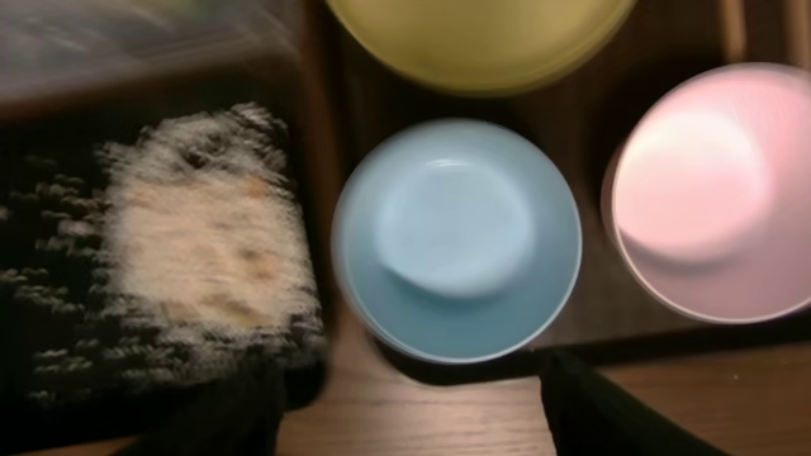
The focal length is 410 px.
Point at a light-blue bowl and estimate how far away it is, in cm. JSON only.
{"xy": [458, 241], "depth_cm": 23.8}
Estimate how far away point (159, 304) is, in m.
0.262
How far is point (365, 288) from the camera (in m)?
0.213
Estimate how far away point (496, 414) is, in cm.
25.4
